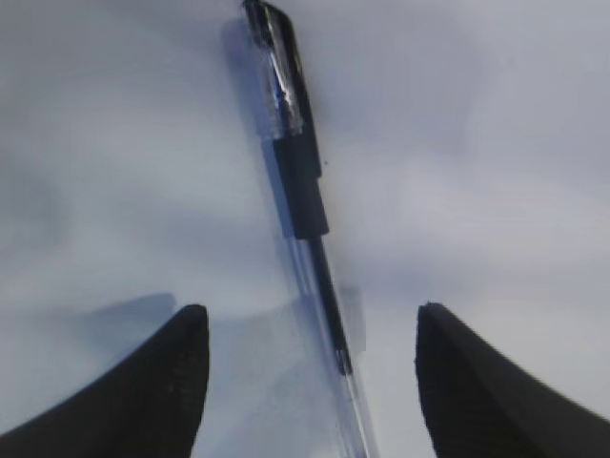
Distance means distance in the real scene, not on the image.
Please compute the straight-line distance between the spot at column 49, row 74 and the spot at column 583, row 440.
139 millimetres or so.
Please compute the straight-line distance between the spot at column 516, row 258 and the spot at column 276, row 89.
94 millimetres or so.
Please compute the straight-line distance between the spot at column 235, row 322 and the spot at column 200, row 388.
29 millimetres or so.
